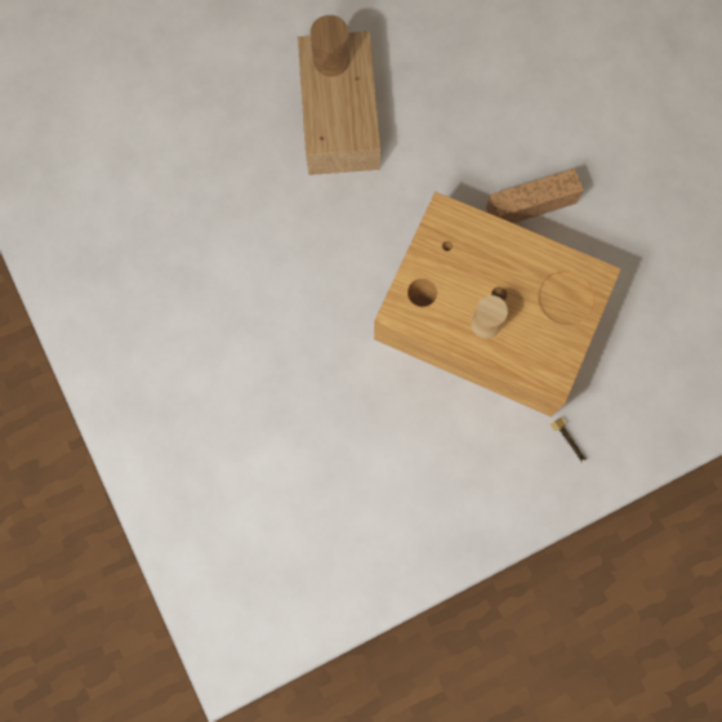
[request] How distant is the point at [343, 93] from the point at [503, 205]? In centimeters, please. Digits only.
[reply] 18.8
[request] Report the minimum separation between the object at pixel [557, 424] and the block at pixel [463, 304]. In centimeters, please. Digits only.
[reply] 0.5
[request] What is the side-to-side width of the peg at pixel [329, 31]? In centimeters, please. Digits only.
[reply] 3.5
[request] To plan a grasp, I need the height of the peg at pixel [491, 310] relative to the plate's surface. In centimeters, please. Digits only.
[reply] 4.1
